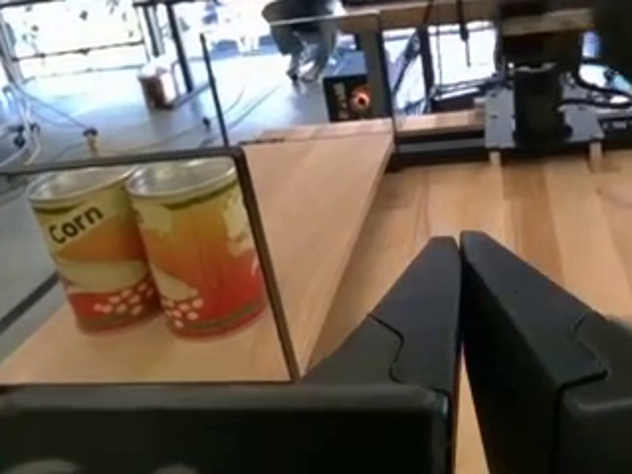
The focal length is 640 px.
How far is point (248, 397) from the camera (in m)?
0.035
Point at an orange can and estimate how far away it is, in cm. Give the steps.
Position in the image: (187, 195)
Edges: (177, 162), (223, 332)
Size in the image = √((223 − 177)² + (332 − 162)²) = 176 px
True size ≈ 10.8 cm
Depth = focal length × true size / size in the image = 640 × 10.8 / 176 = 39.3 cm
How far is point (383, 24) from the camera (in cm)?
193.3
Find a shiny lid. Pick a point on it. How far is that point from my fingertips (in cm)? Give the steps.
Where the fingertips would meet: pixel (454, 261), depth ≈ 11.0 cm
Shiny lid: pixel (68, 183), depth ≈ 39.4 cm
Forward = object depth − fingertip depth = 39.4 − 11.0 = 28.4 cm
Right of the fingertips ≈ -21.1 cm
Down from the fingertips ≈ 0.2 cm
Total distance = √(forward² + right² + down²) = √(28.4² + (-21.1)² + 0.2²) = 35.4 cm
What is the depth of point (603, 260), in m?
0.498
